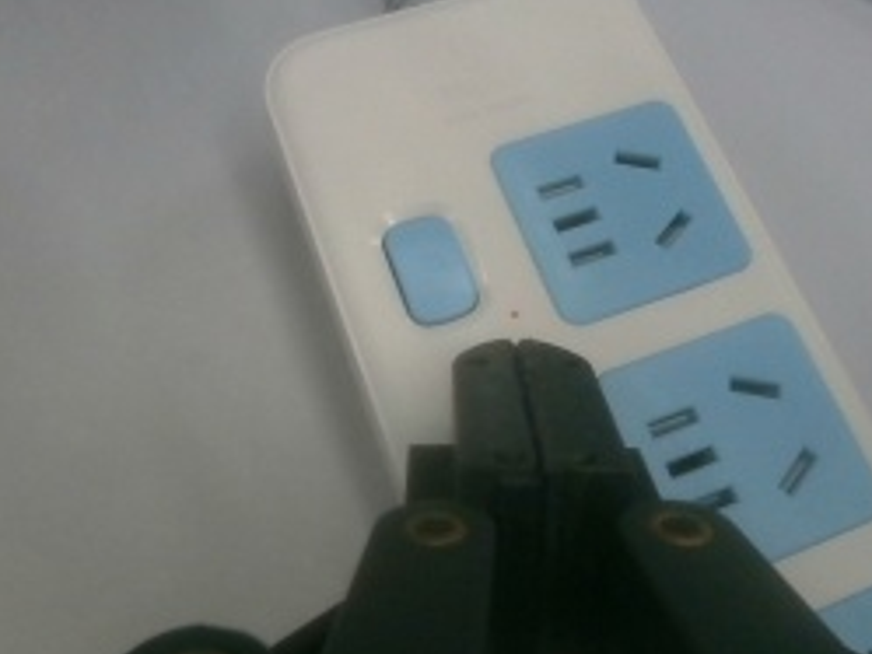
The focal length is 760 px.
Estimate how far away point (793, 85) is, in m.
0.170
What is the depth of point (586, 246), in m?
0.121
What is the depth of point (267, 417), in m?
0.139
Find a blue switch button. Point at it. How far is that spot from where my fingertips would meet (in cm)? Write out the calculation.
Where the fingertips would meet: at (507, 400), depth ≈ 11.2 cm
Blue switch button: at (436, 285), depth ≈ 11.8 cm
Forward = object depth − fingertip depth = 11.8 − 11.2 = 0.6 cm
Right of the fingertips ≈ -1.1 cm
Down from the fingertips ≈ -1.8 cm
Total distance = √(forward² + right² + down²) = √(0.6² + (-1.1)² + (-1.8)²) = 2.2 cm
